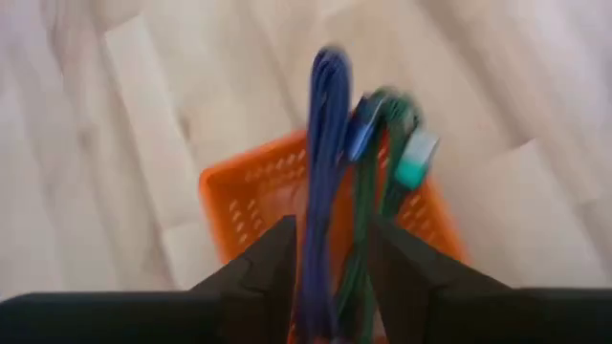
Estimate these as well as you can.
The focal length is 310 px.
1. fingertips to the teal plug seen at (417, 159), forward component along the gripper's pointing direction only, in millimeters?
About 36 mm.
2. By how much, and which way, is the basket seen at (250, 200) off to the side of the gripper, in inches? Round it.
Probably 2 in to the left.
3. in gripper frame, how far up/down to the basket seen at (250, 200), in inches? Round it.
You'd move 1 in down.
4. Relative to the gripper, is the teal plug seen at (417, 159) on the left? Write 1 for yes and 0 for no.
0
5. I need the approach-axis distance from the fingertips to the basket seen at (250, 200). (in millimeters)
Around 83 mm to go.
